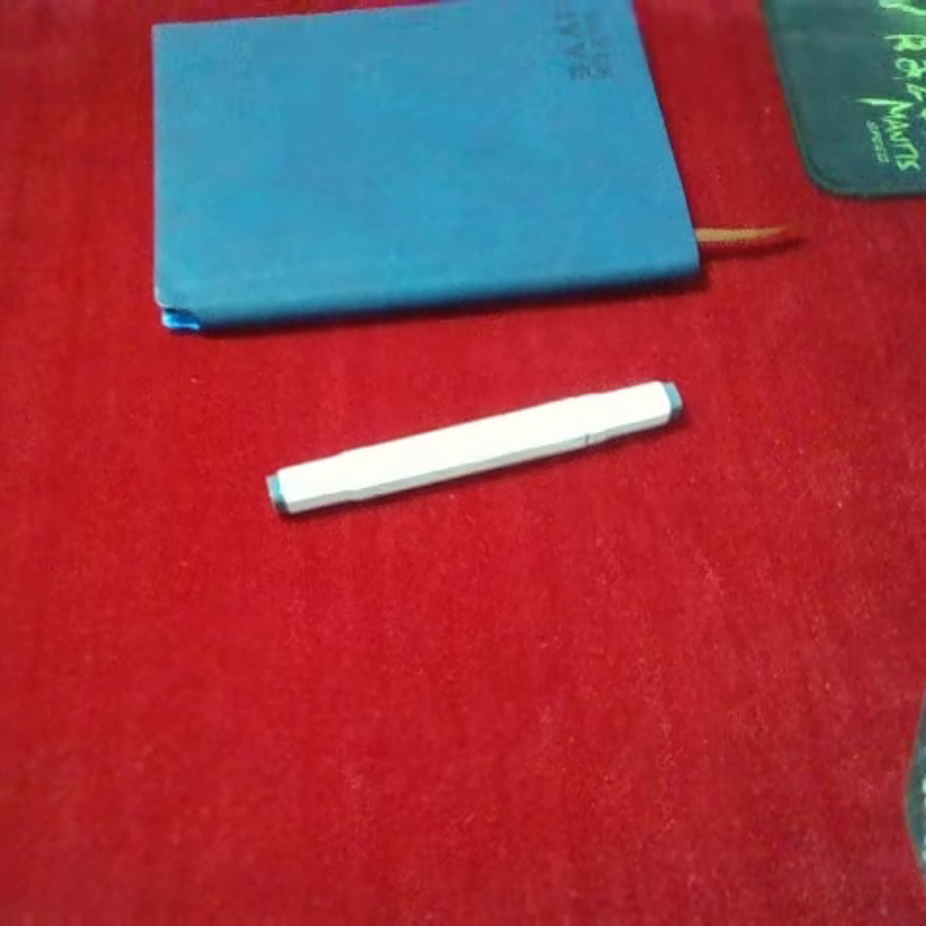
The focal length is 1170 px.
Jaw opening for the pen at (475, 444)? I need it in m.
0.019 m

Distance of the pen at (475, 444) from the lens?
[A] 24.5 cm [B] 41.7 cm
[B] 41.7 cm

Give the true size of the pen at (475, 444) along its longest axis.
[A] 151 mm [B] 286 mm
[A] 151 mm

